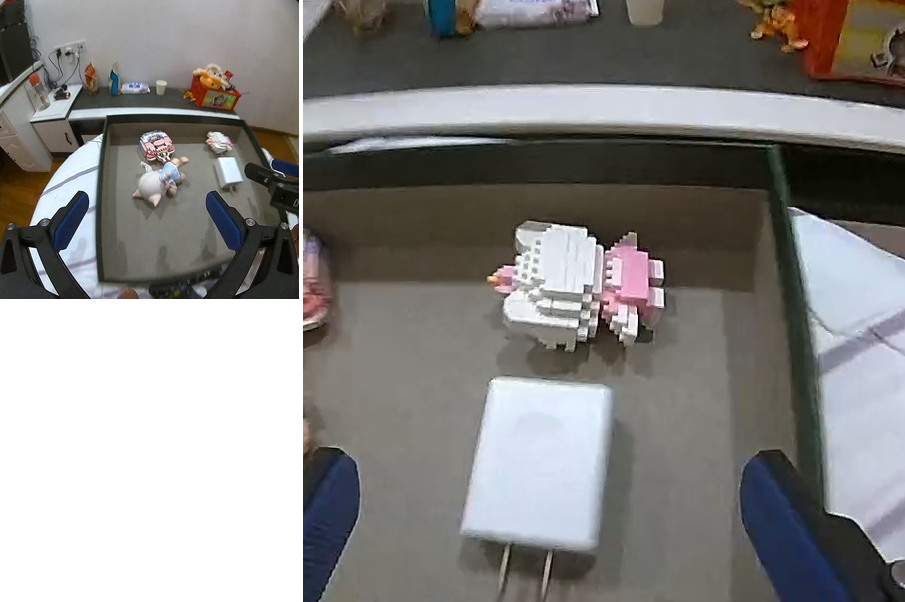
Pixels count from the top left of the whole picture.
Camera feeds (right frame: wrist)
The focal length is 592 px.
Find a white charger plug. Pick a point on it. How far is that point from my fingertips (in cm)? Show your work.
Where the fingertips would meet: at (550, 468), depth ~ 12.9 cm
White charger plug: at (540, 463), depth ~ 16.5 cm
Ahead = object depth - fingertip depth = 16.5 - 12.9 = 3.6 cm
Right of the fingertips ~ -0.3 cm
Down from the fingertips ~ 0.9 cm
Straight-line distance = sqrt(ahead**2 + right**2 + down**2) = sqrt(3.6**2 + (-0.3)**2 + 0.9**2) = 3.7 cm
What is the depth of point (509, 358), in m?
0.210
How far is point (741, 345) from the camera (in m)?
0.200
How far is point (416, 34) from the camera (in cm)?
89.7
